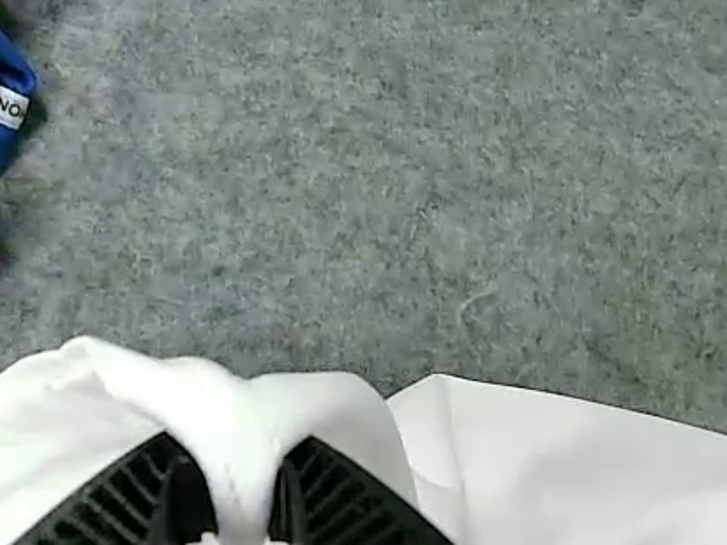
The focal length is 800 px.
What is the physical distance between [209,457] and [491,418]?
0.13 meters

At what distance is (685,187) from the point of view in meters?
0.28

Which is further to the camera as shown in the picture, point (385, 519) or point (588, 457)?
point (588, 457)

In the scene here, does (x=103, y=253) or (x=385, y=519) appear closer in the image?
(x=385, y=519)

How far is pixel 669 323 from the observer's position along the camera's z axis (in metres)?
0.26

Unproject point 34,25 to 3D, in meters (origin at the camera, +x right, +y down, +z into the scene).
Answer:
(-0.117, -0.088, 0.279)

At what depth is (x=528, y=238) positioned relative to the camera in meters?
0.26

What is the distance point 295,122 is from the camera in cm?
27.3

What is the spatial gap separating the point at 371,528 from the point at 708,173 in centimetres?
21.7

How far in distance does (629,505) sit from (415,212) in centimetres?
10.6

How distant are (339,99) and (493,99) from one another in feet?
0.17

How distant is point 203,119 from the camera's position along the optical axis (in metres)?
0.27

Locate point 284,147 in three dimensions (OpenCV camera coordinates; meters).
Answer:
(-0.026, -0.042, 0.269)

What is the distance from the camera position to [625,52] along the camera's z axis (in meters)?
0.29

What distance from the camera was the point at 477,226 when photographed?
264 millimetres

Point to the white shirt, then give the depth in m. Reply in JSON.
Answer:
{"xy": [574, 492], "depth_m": 0.225}

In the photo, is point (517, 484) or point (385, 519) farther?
point (517, 484)

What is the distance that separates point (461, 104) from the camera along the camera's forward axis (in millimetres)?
279
